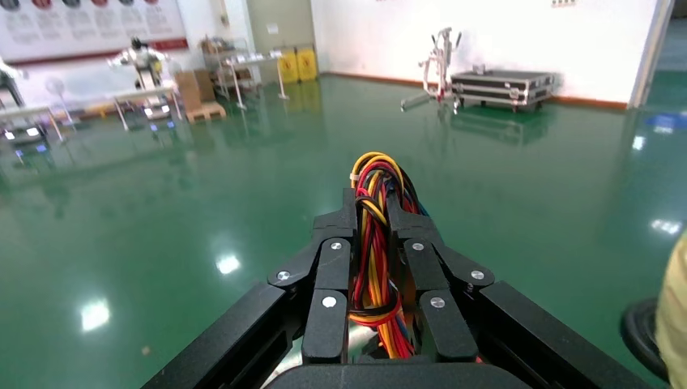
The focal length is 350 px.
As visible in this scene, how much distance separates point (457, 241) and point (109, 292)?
2.042m

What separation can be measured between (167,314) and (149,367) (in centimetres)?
30.4

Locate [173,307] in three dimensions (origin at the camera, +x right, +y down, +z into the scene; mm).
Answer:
(-896, 569, 1829)

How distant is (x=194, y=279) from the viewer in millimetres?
2013

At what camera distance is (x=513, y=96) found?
4391mm

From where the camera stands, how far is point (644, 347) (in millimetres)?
952

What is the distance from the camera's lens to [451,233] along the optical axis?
2261 mm

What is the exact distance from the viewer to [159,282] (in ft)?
6.607

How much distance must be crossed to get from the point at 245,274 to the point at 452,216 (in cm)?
140.7

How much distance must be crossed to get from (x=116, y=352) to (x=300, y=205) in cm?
145.4

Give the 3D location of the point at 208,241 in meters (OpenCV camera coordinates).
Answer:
(-0.908, 0.288, 2.332)

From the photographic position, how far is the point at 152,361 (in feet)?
5.085

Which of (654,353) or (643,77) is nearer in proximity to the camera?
(654,353)

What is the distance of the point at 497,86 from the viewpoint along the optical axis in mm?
4487

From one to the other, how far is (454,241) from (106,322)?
6.450ft

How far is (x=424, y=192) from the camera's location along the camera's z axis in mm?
2759

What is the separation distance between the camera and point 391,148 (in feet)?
11.821

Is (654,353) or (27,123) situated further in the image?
(27,123)

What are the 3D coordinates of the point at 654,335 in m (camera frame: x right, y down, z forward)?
(0.855, 0.379, 0.971)

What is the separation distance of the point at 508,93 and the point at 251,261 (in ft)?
12.691
